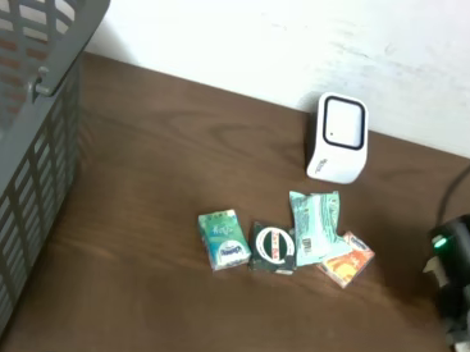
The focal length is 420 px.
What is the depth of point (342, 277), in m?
0.589
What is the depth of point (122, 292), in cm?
50.8
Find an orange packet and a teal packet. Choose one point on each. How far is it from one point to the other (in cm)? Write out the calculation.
Orange packet: at (345, 266), depth ~ 58.9 cm
Teal packet: at (319, 243), depth ~ 58.0 cm
Difference in the image plane ~ 5.0 cm
Depth difference = 58.9 - 58.0 = 0.9 cm
Straight-line distance = sqrt(difference in the image plane**2 + depth difference**2) = sqrt(5.0**2 + 0.9**2) = 5.1 cm
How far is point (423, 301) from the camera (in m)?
0.635
